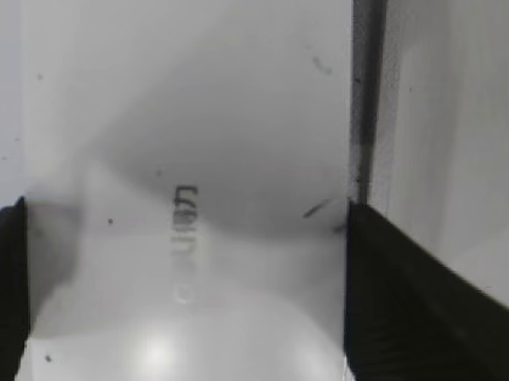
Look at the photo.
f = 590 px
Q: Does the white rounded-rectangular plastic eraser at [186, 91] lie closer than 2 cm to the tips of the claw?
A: nope
